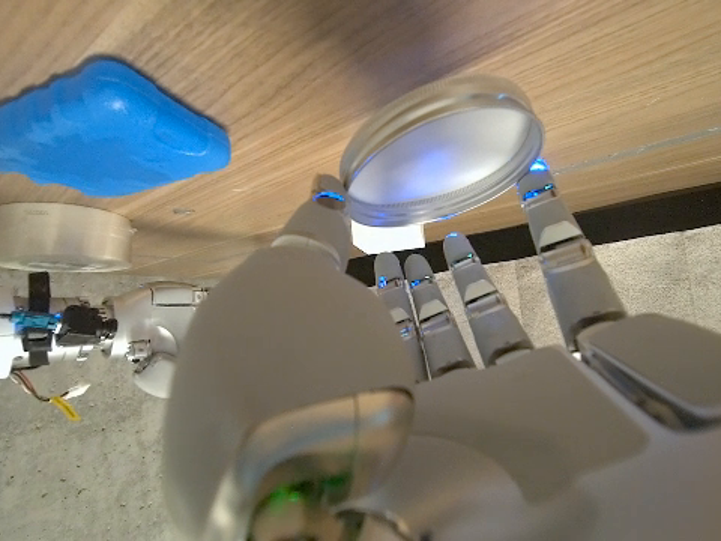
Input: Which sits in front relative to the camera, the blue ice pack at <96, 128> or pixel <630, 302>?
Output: The blue ice pack at <96, 128>
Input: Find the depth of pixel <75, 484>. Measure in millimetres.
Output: 659mm
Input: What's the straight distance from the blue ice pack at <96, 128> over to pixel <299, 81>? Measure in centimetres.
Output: 11.0cm
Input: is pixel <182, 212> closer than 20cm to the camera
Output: No
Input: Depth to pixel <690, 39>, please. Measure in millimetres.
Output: 189mm
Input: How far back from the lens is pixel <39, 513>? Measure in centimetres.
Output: 61.2cm
